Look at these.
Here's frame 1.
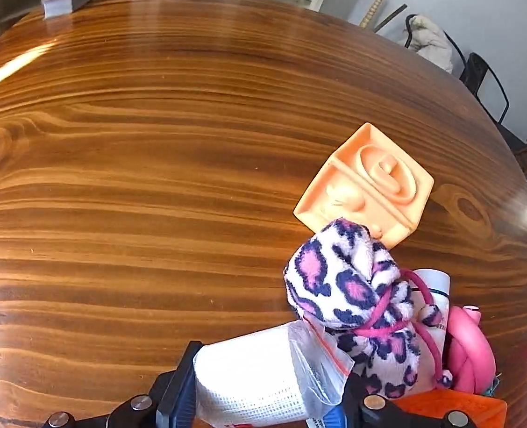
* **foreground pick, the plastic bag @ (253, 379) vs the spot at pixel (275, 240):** the plastic bag @ (253, 379)
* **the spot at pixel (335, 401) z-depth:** 0.07m
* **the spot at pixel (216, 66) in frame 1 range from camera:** 0.25m
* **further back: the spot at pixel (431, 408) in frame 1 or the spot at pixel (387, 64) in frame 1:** the spot at pixel (387, 64) in frame 1
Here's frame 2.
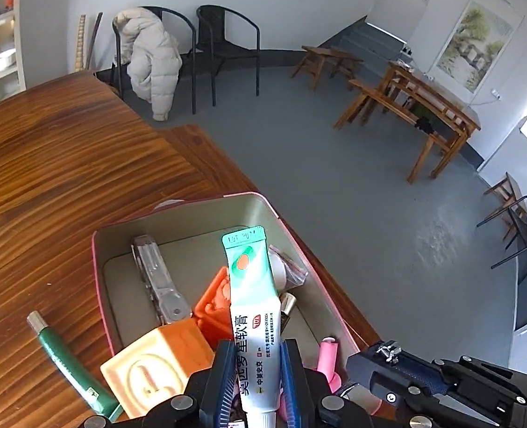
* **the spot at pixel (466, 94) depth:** 2.93m
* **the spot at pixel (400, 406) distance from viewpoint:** 0.10m
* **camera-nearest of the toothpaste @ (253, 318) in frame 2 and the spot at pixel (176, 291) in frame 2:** the toothpaste @ (253, 318) in frame 2
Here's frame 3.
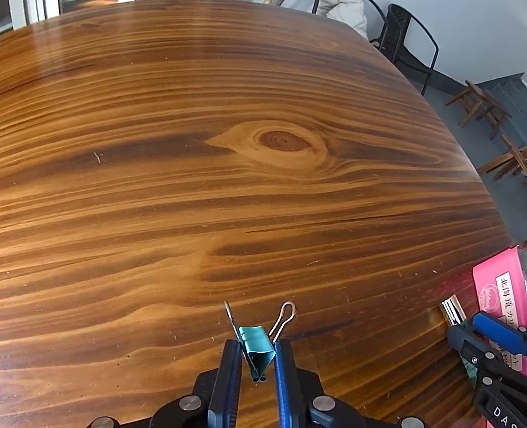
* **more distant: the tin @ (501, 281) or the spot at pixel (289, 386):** the tin @ (501, 281)
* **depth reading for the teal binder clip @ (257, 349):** 0.12m
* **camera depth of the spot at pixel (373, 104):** 0.34m
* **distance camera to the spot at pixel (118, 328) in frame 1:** 0.11m
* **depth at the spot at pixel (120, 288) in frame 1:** 0.13m
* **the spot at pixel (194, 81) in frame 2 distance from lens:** 1.82m
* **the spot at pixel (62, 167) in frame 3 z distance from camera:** 0.18m
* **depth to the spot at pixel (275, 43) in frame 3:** 0.37m
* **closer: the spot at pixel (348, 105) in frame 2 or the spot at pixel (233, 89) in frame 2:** the spot at pixel (233, 89) in frame 2
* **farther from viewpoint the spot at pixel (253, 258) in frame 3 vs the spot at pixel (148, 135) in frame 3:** the spot at pixel (148, 135) in frame 3
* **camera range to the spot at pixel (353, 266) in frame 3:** 0.20m
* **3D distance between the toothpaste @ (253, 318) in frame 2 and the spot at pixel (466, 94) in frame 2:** 4.28m
